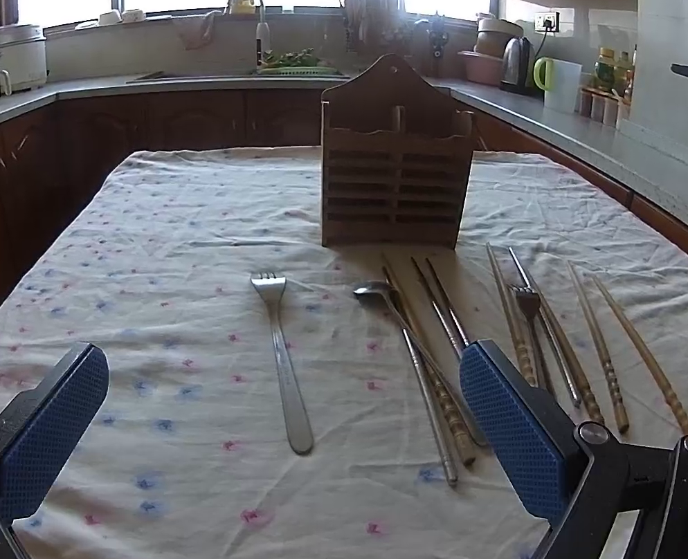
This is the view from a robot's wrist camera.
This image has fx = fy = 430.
* **camera range to pixel (x=320, y=232) (cm):** 44.2
* **camera-to-fork at (x=282, y=362) distance (cm):** 27.6
* **the desk at (x=178, y=528) distance from lens (cm):** 16.6
* **Distance (the desk at (x=178, y=528), the spoon at (x=383, y=292)) (cm):** 23.3
* **sensor-to-wooden holder at (x=396, y=162) distance (cm):** 38.1
* **camera depth of pixel (x=516, y=68) (cm):** 138.8
